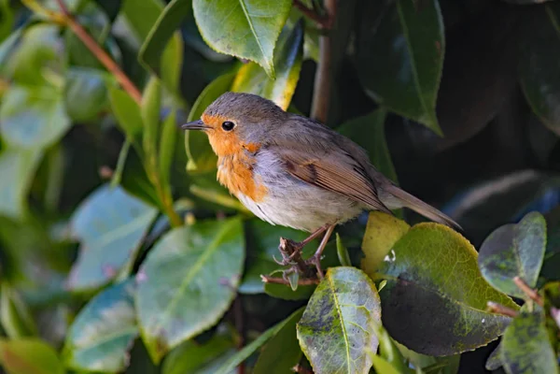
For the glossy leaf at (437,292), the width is 0.043 m.
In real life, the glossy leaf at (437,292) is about 0.060 m long.
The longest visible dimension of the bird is 0.139 m.
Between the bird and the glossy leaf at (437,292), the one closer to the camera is the glossy leaf.
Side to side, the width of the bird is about 0.069 m.
